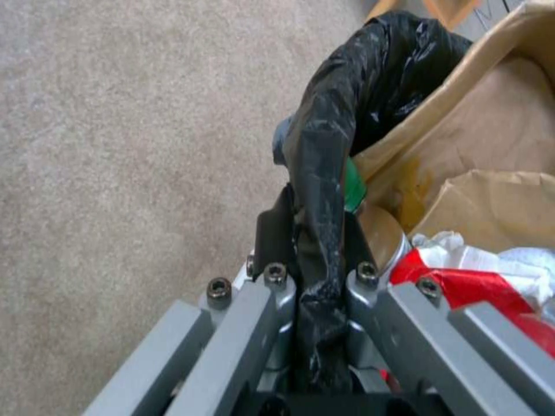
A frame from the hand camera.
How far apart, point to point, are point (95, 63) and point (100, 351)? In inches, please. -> 11.9 in.
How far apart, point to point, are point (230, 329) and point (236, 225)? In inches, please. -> 15.3 in.
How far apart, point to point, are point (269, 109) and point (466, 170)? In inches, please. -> 17.0 in.
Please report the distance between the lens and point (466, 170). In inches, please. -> 6.2 in.
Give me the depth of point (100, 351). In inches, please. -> 13.1 in.
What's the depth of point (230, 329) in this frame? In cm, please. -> 7.3 cm.
